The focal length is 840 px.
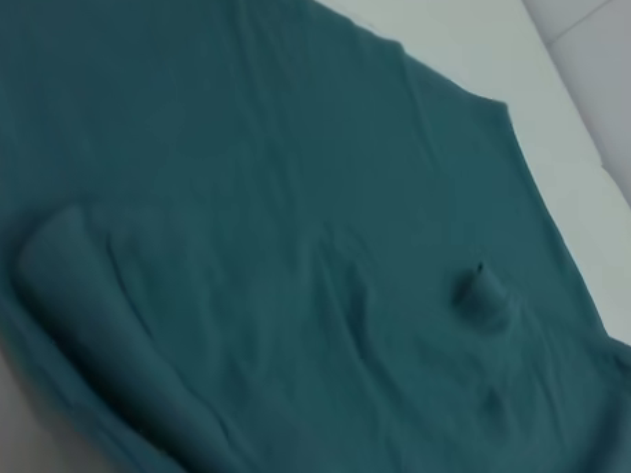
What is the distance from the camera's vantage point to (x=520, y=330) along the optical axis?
538 mm

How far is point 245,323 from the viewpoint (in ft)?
1.102

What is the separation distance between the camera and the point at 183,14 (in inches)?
16.80

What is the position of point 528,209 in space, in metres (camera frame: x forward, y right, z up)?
(0.665, 0.168, 0.021)

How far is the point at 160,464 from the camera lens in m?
0.267

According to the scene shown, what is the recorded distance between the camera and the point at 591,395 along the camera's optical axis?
1.852 ft

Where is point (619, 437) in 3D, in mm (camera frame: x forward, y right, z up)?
(547, 196, -130)

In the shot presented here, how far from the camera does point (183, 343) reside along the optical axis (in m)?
0.303

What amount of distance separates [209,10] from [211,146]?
103mm

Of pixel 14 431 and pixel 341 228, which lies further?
pixel 341 228

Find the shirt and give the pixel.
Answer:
(260,179)

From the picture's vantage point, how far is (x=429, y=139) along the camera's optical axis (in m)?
0.592

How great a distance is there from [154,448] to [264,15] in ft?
0.987

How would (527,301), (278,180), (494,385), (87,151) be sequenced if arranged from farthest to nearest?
1. (527,301)
2. (494,385)
3. (278,180)
4. (87,151)

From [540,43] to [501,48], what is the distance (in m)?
0.198

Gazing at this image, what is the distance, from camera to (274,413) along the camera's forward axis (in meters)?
0.321

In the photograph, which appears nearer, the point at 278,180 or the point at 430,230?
the point at 278,180

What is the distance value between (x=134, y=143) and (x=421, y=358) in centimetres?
18.4
